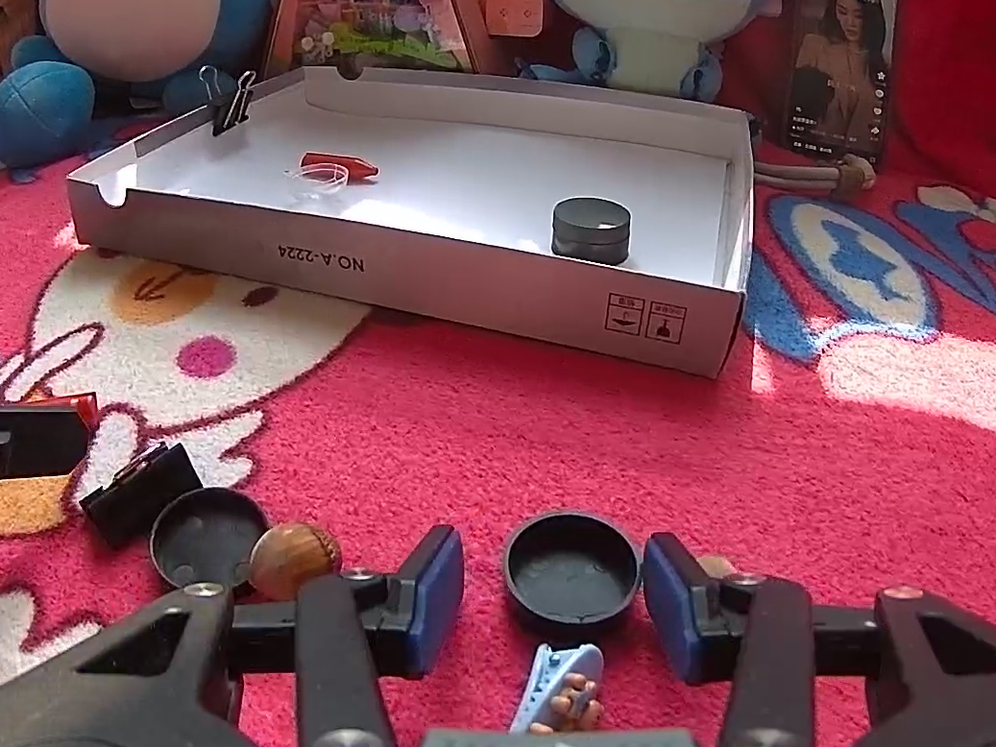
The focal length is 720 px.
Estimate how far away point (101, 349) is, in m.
0.229
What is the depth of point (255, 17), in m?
0.443
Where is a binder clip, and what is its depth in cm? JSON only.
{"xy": [230, 108], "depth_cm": 37.2}
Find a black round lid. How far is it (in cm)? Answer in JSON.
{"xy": [570, 571], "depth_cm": 16.1}
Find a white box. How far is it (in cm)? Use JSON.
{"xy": [474, 159], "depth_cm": 38.8}
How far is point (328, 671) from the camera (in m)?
0.070
